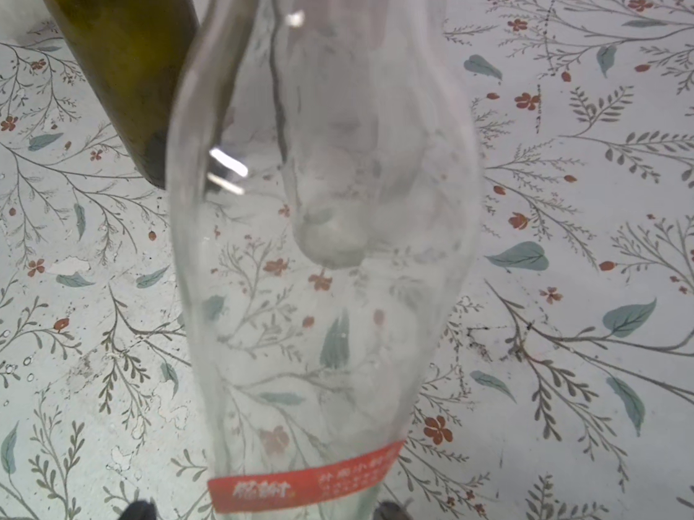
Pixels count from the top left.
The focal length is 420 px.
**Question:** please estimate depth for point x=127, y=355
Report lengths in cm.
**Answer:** 24.6 cm

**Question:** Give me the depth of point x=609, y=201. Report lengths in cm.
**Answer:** 31.0 cm

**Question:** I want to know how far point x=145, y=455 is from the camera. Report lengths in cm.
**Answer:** 21.8 cm

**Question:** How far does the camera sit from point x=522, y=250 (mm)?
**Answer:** 291 mm

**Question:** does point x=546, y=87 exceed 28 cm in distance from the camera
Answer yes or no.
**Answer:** Yes

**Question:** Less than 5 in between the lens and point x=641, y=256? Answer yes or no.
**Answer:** No

